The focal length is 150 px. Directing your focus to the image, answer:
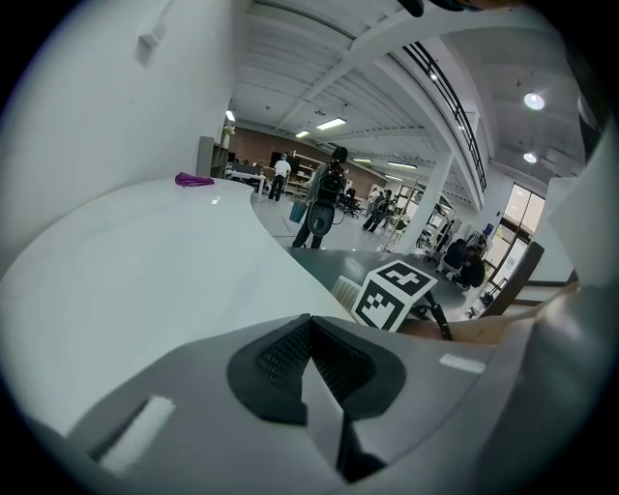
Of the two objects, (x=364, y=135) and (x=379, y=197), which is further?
(x=379, y=197)

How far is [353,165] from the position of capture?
4878 millimetres

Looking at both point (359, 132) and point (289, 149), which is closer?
point (359, 132)

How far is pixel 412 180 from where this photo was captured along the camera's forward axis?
13.944 feet

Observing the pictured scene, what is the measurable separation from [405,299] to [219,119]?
236.9 centimetres

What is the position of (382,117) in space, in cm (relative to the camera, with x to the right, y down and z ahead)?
(166.0, -281.0, 240.5)

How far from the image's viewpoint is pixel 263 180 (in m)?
4.218

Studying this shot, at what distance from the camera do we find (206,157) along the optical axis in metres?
1.099

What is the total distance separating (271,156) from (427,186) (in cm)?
511.4

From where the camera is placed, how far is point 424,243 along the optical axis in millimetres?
3262

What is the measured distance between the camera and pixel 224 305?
0.137 m

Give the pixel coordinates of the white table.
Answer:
(136, 272)

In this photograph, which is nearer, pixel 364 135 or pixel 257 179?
pixel 364 135

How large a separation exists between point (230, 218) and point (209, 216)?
5.2 centimetres

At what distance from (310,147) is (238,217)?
586.2 centimetres

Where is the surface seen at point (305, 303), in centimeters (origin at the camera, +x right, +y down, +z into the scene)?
(-0.3, 7.4, 17.6)

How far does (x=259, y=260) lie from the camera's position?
0.224m

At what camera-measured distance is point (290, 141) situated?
15.758 ft
